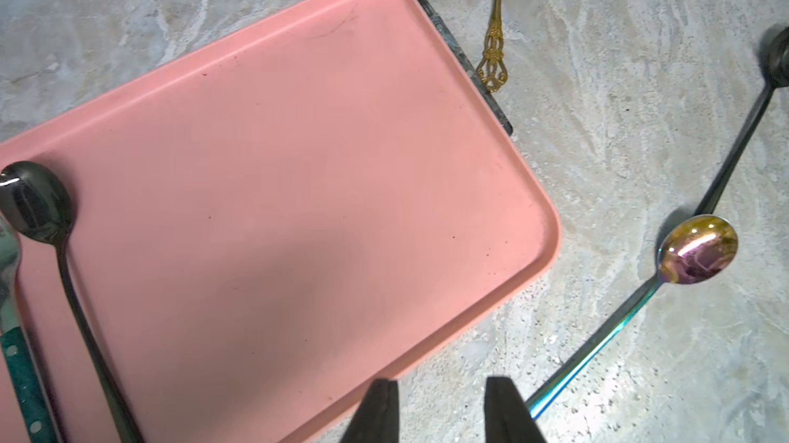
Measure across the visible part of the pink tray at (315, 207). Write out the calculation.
Real size ≈ 27.3 cm
Opposite edges: (180, 59), (347, 410)
Size in pixels = sqrt((347 - 180)^2 + (410 - 59)^2) = 389 px
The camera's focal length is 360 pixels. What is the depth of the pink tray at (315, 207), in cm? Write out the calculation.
Depth = focal length * real size / size in pixels = 360 * 27.3 / 389 = 25.3 cm
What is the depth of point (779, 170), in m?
0.293
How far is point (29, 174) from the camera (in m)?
0.235
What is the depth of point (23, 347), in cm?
21.9
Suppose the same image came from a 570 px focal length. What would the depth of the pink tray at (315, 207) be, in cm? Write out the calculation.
Depth = focal length * real size / size in pixels = 570 * 27.3 / 389 = 40.0 cm
